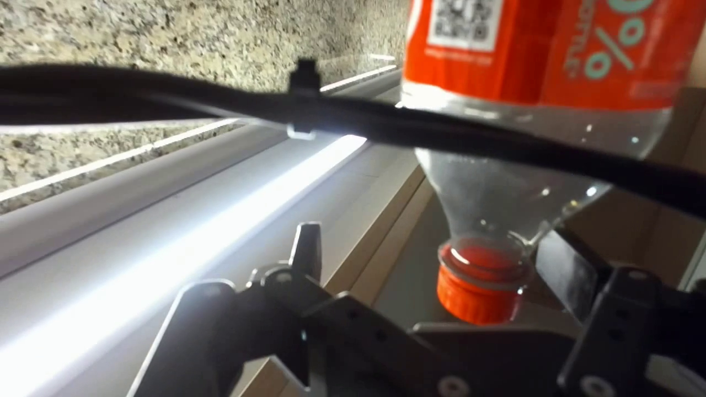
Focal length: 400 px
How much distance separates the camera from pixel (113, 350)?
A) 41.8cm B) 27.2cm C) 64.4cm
B)
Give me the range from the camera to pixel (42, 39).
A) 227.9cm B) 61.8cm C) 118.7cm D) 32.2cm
D)
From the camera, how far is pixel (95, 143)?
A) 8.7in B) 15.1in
B)
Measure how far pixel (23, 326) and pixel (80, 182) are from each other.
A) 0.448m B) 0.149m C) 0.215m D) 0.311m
B)
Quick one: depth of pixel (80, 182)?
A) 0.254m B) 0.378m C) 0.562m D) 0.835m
B)
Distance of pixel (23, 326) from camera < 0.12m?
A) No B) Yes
A)
